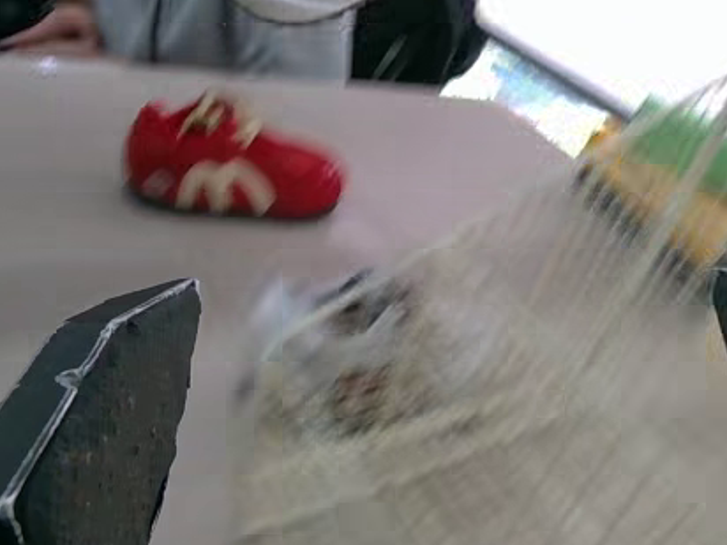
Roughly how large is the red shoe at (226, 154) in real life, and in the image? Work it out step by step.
True size ≈ 14.7 cm
Endpoints: (126, 145), (338, 166)
Size in the image = √((338 - 126)² + (166 - 145)²) = 213 px
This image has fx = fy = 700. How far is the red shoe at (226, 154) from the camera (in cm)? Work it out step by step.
Distance from the camera = focal length × true size / size in the image = 700 × 14.7 / 213 = 48.3 cm
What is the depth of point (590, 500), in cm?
36.6
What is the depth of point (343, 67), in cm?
82.9
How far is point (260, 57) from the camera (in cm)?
82.5
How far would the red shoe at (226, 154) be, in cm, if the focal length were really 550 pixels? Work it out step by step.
Distance from the camera = focal length × true size / size in the image = 550 × 14.7 / 213 = 38.0 cm
